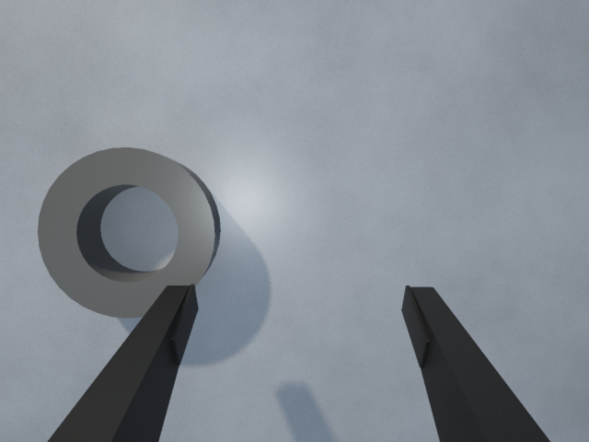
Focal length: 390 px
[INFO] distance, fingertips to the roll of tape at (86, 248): 0.074 meters.
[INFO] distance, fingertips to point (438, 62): 0.106 meters.
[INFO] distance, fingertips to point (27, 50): 0.129 meters.
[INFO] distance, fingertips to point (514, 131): 0.112 meters.
